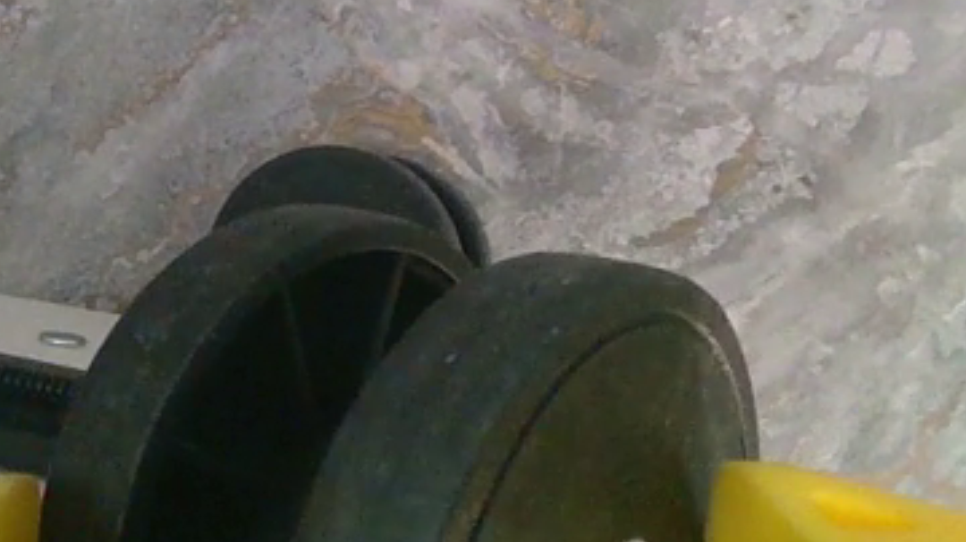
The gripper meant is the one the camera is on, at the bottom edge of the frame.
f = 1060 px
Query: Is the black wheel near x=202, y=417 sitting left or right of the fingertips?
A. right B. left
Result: B. left
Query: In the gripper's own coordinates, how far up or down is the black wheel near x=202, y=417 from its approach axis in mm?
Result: up 12 mm
